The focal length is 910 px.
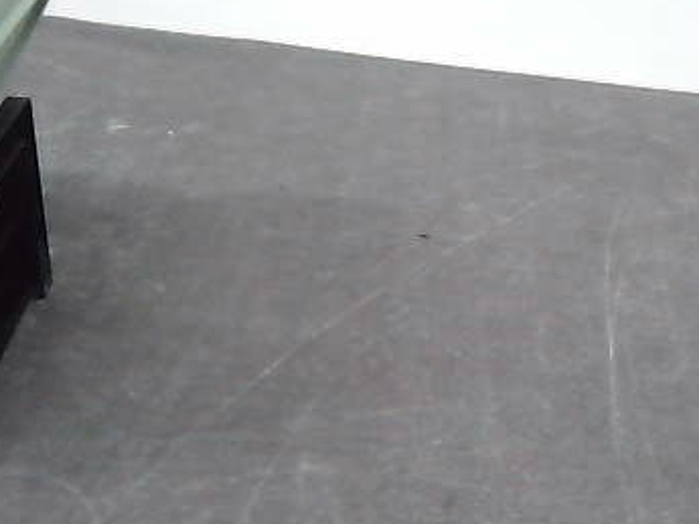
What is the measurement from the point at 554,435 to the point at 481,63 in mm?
430

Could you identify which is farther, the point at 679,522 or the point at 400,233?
the point at 400,233

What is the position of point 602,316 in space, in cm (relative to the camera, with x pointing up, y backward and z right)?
(-2.4, -40.7, 11.5)

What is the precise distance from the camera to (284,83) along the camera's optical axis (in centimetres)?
64.2

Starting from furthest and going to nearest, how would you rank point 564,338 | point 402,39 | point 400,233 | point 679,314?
point 402,39, point 400,233, point 679,314, point 564,338

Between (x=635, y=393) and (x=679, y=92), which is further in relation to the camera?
(x=679, y=92)

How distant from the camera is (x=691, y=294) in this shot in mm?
432

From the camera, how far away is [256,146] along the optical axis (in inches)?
21.25

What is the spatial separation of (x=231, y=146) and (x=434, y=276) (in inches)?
6.63

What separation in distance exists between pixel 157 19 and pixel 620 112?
0.346 metres

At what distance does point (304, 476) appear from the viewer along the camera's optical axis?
0.981 feet

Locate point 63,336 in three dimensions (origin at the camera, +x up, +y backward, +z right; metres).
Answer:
(-0.029, -0.357, -0.108)

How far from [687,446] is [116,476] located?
203 millimetres

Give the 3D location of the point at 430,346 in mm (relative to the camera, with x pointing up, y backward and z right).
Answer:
(-35, -373, 33)

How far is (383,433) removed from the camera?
0.321 meters

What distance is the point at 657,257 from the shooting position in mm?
465

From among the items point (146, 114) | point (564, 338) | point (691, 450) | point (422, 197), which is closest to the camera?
point (691, 450)

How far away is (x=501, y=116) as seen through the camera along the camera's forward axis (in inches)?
25.05

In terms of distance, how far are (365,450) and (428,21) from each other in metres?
0.452

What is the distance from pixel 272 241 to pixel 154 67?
0.818 ft

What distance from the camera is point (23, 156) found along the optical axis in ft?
1.127

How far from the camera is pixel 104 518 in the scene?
0.277 metres
